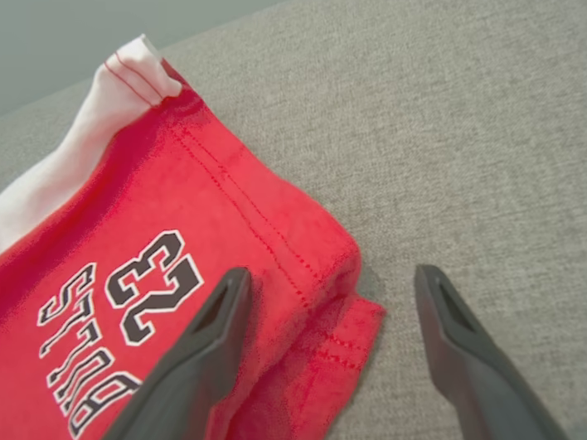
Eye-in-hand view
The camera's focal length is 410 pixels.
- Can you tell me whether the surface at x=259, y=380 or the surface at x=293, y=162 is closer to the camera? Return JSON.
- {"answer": "surface at x=259, y=380"}
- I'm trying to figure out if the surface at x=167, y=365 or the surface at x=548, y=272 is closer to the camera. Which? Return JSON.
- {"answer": "surface at x=167, y=365"}
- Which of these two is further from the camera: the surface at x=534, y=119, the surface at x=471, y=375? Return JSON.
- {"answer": "surface at x=534, y=119"}
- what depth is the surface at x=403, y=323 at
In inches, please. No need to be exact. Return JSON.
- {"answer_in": 4}
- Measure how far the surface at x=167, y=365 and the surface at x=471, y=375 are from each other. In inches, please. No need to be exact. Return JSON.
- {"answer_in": 2}
